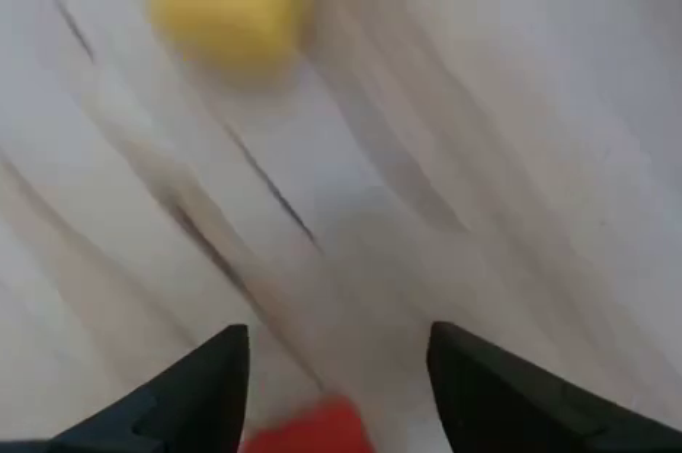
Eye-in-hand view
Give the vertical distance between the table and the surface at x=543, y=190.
0 cm.
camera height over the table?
11 cm.
